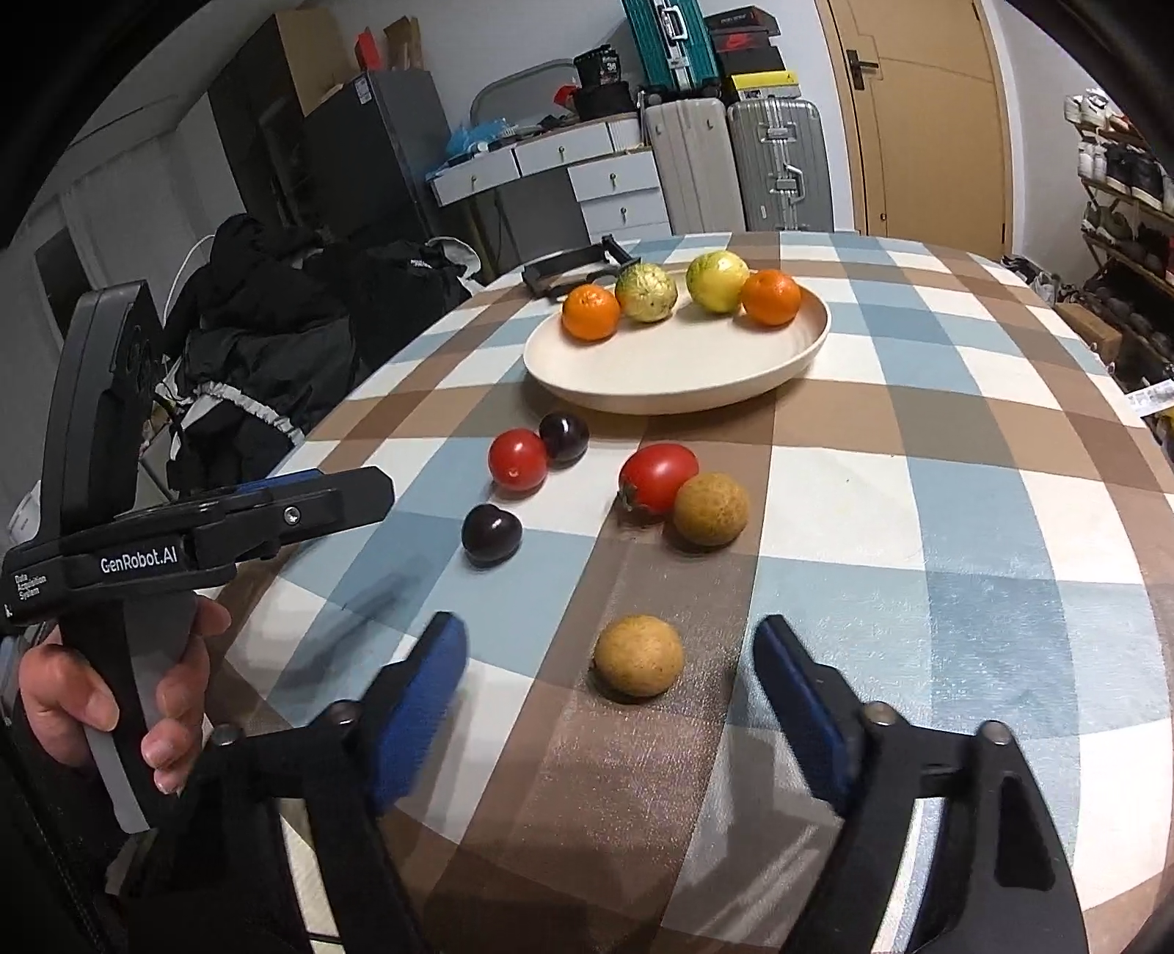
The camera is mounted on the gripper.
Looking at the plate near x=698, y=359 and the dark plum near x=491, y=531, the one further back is the plate.
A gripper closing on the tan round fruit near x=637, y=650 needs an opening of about 26mm.
